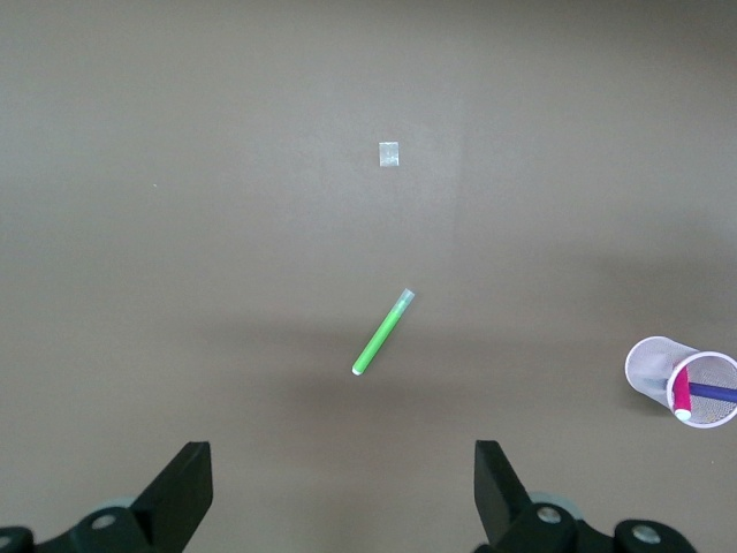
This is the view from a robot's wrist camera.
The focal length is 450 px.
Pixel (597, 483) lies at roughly 61cm from the camera.
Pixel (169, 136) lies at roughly 56cm from the camera.
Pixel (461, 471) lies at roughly 61cm from the camera.
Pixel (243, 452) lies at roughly 61cm from the camera.
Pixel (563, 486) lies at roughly 61cm from the camera.
